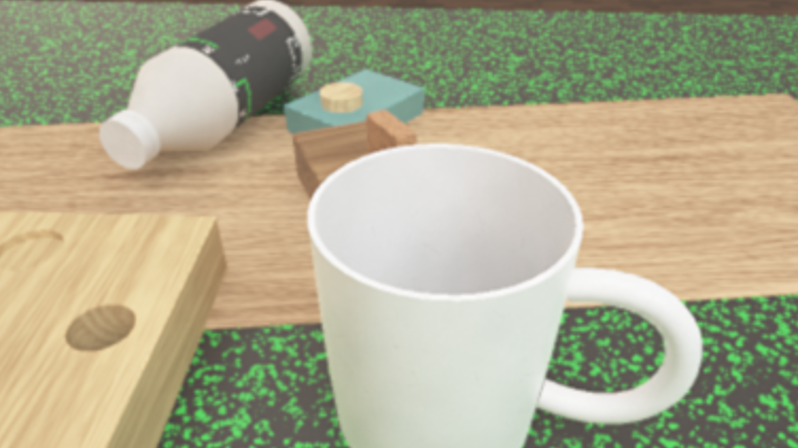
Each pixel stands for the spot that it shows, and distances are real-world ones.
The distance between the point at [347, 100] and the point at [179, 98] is 4.1 in.
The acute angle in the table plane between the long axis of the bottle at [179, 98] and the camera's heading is 20 deg.
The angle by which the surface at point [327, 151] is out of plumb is 90 deg.
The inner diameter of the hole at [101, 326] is 1.0 in.
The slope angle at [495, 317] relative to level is 89 deg.
